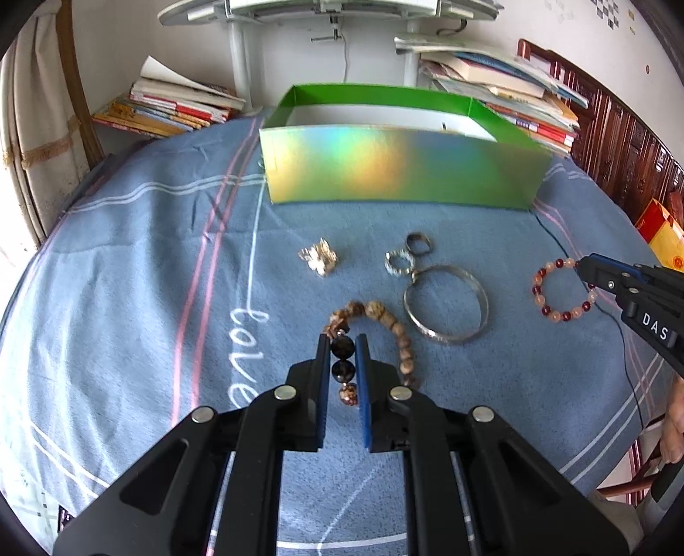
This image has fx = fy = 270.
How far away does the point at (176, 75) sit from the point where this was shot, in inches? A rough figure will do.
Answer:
~11 in
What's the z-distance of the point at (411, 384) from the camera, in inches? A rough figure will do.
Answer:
~5 in
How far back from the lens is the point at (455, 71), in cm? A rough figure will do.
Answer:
~31 cm
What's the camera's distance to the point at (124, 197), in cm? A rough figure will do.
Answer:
~27 cm
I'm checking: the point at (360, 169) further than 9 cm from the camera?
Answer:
yes
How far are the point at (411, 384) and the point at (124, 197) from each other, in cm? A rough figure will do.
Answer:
~40 cm
